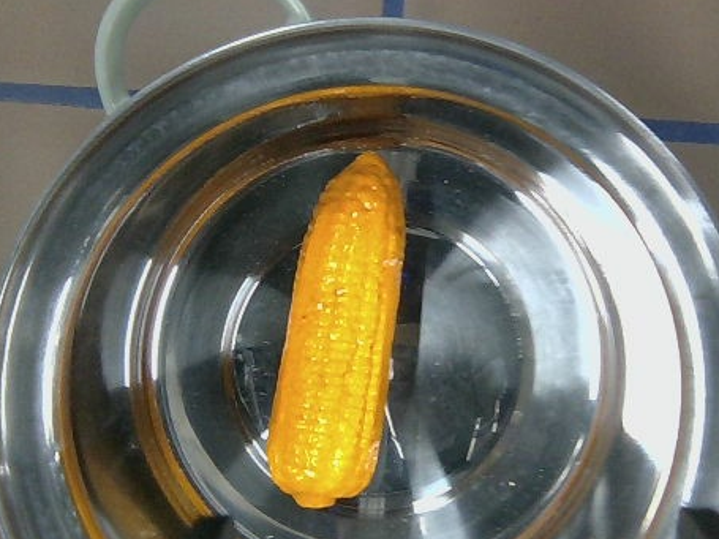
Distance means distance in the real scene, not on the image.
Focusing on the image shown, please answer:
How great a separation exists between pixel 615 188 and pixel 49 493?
8.02 inches

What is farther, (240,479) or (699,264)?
(240,479)

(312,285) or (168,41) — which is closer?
(312,285)

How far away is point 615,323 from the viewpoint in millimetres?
283

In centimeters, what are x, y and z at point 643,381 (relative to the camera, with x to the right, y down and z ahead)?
(10.5, 4.2, 26.5)

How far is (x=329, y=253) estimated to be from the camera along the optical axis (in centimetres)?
27.8

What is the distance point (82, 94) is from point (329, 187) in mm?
149

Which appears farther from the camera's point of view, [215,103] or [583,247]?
[583,247]

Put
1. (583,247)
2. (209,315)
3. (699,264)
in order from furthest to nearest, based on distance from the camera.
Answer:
(209,315) > (583,247) > (699,264)

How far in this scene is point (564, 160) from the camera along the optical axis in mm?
240

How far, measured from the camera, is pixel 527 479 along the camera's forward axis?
304mm

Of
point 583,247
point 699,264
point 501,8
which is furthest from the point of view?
point 501,8

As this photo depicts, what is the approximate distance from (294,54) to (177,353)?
13.6 cm

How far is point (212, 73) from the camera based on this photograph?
0.23 metres

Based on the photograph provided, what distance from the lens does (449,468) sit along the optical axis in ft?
1.03

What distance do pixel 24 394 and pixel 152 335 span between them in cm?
6.0

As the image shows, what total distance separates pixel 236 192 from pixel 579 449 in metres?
0.17

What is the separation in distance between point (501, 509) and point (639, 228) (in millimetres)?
137

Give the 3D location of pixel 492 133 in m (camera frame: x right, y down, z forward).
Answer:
(0.047, -0.048, 0.255)

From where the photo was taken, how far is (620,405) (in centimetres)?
27.9

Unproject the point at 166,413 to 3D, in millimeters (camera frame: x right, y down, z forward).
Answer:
(-77, 57, 298)

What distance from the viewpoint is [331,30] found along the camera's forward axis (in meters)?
0.22

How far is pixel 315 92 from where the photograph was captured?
23.4 centimetres
